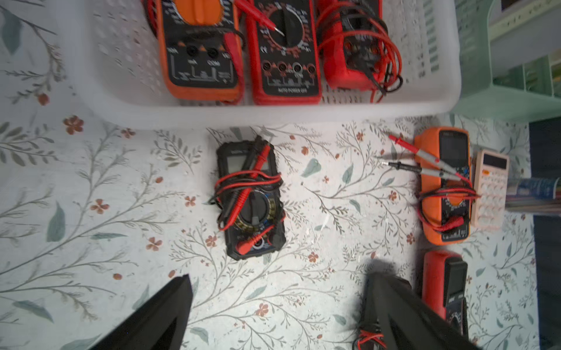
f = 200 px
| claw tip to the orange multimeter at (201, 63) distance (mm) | 196 |
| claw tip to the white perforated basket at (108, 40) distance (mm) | 280 |
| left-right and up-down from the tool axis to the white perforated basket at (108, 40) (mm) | 180 left, then 113 up |
